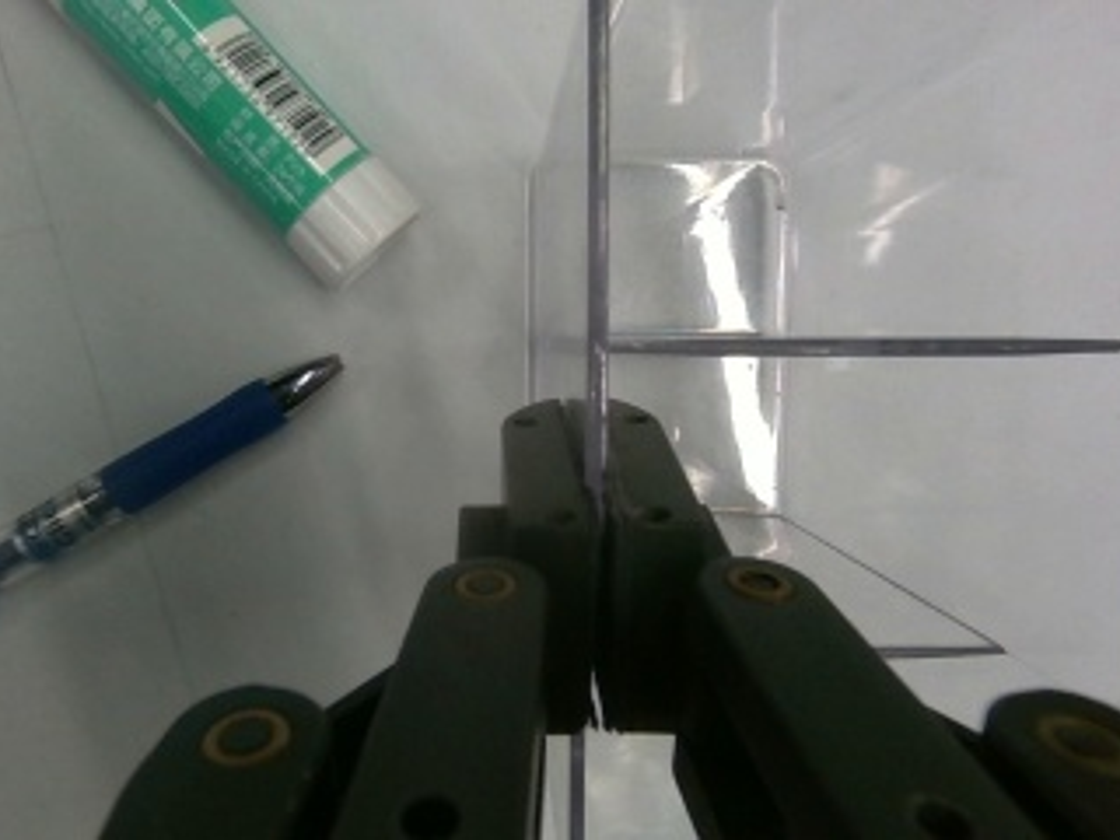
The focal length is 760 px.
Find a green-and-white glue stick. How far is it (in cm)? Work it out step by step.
Location: (183, 43)
Endpoints: (196, 146), (281, 63)
Size in the image = √((281 − 196)² + (146 − 63)²) = 119 px
True size ≈ 2.3 cm
Depth = focal length × true size / size in the image = 760 × 2.3 / 119 = 14.7 cm
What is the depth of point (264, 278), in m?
0.167
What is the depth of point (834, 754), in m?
0.051
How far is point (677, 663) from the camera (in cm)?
7.8
